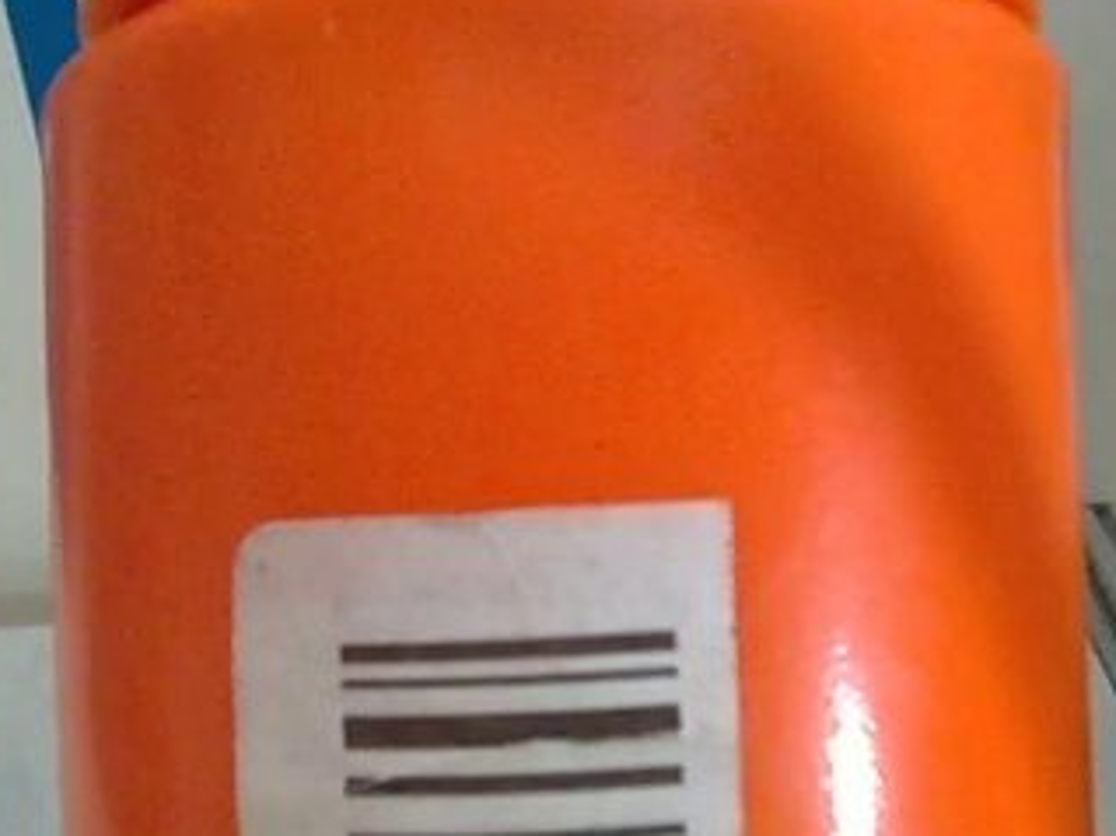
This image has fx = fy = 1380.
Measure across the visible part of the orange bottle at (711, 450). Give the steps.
Physical size ≈ 4.5 cm
Opposite edges: (60, 467), (1071, 441)
Size in pixels = sqrt((1071 - 60)^2 + (467 - 441)^2) = 1011 px
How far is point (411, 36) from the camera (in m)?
0.051
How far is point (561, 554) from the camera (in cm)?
5.2
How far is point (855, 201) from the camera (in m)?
0.054
